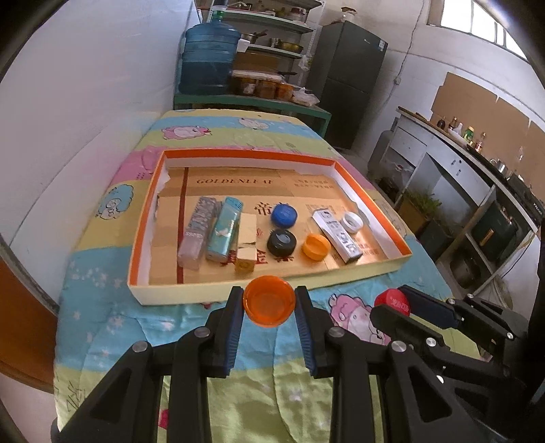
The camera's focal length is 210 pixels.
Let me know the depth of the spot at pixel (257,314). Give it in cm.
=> Looks like 11.6 cm.
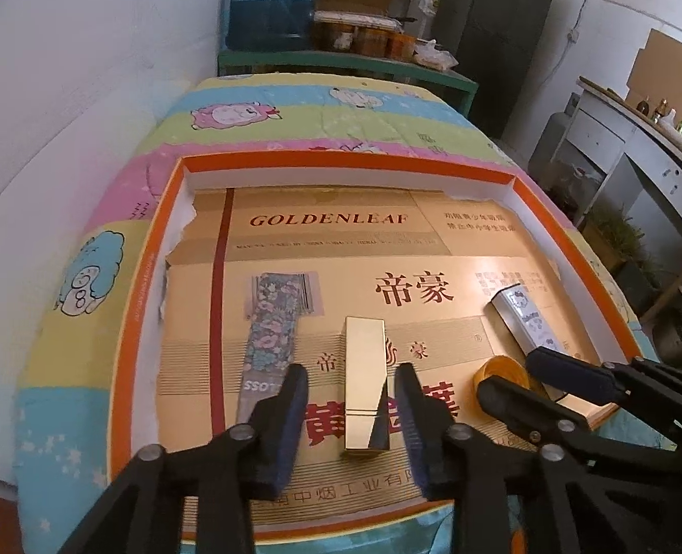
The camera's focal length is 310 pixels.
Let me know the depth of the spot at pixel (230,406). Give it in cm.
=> Looks like 12.1 cm.
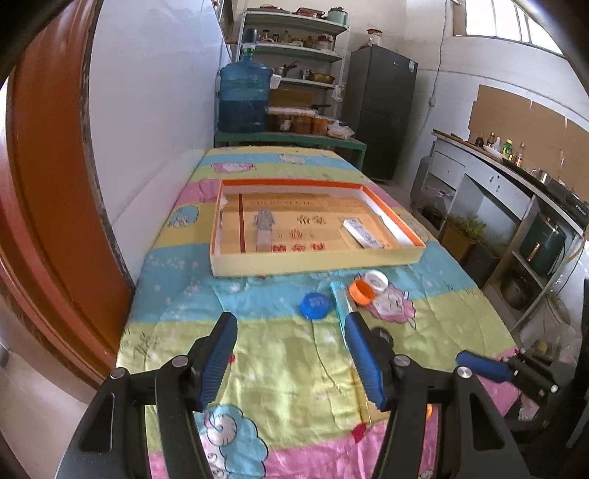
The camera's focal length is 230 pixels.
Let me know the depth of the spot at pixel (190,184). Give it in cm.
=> Looks like 45.4 cm.
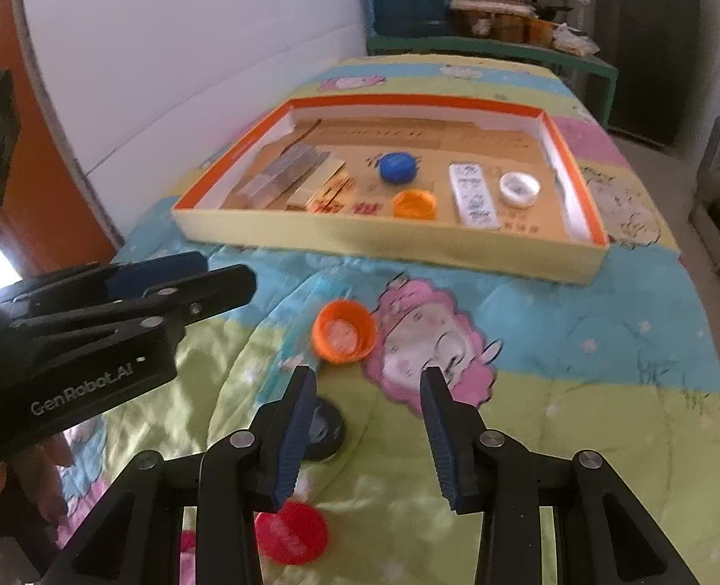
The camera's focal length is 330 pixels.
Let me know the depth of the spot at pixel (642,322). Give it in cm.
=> Looks like 14.9 cm.
